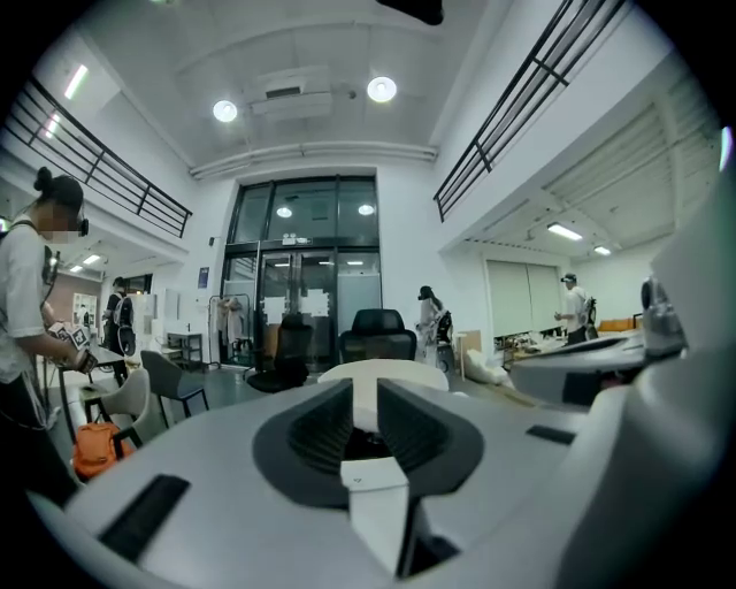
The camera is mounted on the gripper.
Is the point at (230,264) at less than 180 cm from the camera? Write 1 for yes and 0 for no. 0
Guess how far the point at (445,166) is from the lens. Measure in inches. 116.6 in
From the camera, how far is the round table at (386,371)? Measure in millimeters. 507 mm
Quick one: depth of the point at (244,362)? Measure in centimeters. 307.1 cm
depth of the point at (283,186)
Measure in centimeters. 368.4 cm
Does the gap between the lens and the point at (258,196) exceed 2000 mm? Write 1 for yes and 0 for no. 1
